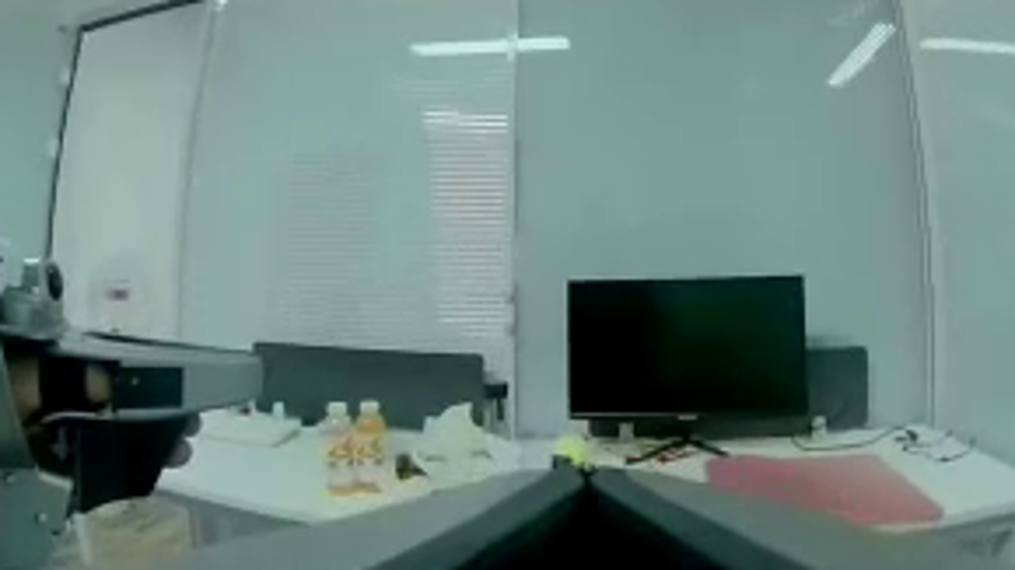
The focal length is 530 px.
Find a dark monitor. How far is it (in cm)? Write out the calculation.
Location: (687, 354)
Opposite edges: (568, 347), (806, 347)
Apparent size = 806 − 568 = 238 px
Physical size ≈ 61.9 cm
Distance from the camera = focal length × physical size ÷ apparent size = 530 × 61.9 ÷ 238 = 137.8 cm
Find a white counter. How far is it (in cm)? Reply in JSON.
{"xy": [1006, 501], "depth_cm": 81.1}
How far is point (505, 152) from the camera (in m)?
1.615
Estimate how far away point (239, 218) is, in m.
1.698
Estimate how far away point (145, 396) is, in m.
0.197
